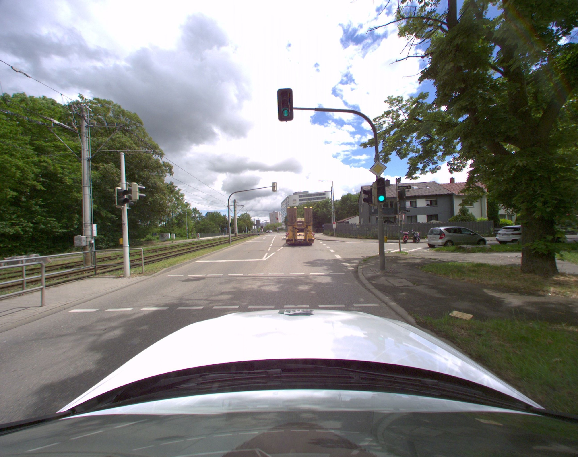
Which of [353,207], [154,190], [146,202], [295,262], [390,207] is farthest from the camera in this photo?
[353,207]

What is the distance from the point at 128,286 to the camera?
5.98m

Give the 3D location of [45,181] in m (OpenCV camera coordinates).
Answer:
(-22.26, -4.01, 19.47)

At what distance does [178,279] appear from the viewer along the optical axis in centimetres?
686

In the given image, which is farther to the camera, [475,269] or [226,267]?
[226,267]

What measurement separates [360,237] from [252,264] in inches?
839

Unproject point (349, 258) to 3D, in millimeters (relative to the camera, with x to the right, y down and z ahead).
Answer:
(2812, 1565, 10788)

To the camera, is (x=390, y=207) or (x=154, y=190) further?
(x=390, y=207)

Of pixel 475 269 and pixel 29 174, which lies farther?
pixel 29 174

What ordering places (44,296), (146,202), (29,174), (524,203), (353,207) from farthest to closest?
(353,207)
(146,202)
(29,174)
(524,203)
(44,296)

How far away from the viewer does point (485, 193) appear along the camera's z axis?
28.9ft

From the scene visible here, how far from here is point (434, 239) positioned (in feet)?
52.3

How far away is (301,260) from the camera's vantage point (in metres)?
10.3

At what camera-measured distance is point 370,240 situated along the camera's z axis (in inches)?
997

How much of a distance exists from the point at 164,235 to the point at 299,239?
3653 centimetres

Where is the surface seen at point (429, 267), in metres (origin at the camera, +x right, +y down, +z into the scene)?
(4.40, 1.27, 6.97)

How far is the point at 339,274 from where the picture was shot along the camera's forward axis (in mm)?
7222

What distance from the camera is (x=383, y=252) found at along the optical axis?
13248 millimetres

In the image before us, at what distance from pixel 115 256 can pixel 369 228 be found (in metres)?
25.5

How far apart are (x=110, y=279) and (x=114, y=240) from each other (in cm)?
2408

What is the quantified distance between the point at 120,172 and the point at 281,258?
735 centimetres

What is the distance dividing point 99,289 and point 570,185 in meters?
11.3

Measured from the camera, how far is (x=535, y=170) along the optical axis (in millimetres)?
4971
